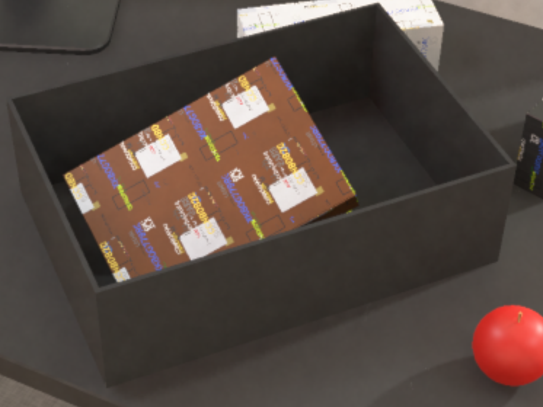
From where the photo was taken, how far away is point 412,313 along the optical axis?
1187 millimetres

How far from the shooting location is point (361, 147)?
1.34 meters

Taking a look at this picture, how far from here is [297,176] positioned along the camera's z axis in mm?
1147

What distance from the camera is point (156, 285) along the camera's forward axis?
1061 mm

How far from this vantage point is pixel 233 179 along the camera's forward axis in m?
1.15

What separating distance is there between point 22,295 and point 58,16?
0.41 meters

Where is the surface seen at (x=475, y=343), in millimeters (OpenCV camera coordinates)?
(170, 117, 1115)

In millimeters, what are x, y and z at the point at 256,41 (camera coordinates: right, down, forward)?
(-14, -156, 1282)

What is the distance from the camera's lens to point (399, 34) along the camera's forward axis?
4.217 ft

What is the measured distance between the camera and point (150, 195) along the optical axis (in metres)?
1.16

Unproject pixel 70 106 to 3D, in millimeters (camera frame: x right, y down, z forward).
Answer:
(-188, -90, 1240)

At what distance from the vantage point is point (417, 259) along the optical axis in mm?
1181

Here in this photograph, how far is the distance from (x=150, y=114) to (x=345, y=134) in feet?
0.67

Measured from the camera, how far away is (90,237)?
1.24 meters

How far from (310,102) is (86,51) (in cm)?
26.0

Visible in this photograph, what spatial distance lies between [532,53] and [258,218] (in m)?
0.47
